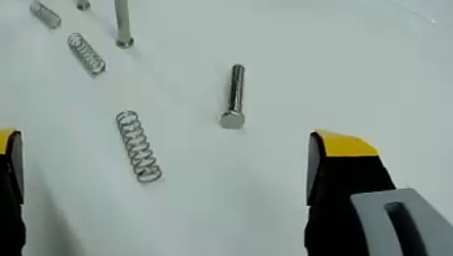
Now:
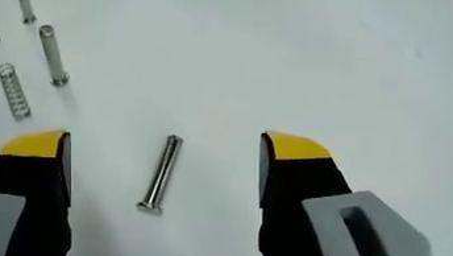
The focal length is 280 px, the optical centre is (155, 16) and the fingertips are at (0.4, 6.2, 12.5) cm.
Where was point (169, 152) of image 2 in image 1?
[237, 76]
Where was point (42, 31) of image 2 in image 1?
out of view
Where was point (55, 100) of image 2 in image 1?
[125, 58]
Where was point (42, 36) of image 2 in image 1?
out of view
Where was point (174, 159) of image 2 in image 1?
[241, 79]
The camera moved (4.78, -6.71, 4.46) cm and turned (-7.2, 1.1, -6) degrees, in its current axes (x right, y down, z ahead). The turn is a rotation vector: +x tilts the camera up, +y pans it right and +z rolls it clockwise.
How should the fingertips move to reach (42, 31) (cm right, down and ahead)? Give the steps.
Same point in image 1: out of view, so can't triangulate
Depth ≈ 18.9 cm
Right of the camera ≈ -8.1 cm
Down from the camera ≈ 1.0 cm
From the fingertips = (right, down, depth) - fingertips = (-8.1, 1.0, 18.9) - (0.4, 6.2, 12.5) = (-8.5, -5.2, 6.4) cm
Between the fingers? no
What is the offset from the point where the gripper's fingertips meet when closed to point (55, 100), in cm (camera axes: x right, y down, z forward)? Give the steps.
Same point in image 1: (125, 58)
Lens distortion: too large to triangulate
Depth ≈ 20.9 cm
Right of the camera ≈ -8.1 cm
Down from the camera ≈ 6.8 cm
From the fingertips = (right, down, depth) - fingertips = (-8.1, 6.8, 20.9) - (0.4, 6.2, 12.5) = (-8.5, 0.6, 8.4) cm
Between the fingers? no
